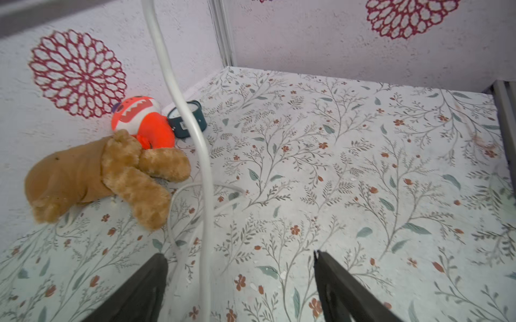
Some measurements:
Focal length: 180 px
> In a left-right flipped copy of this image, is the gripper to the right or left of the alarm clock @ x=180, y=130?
left
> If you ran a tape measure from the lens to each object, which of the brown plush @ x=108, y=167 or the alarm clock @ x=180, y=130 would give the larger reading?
the alarm clock
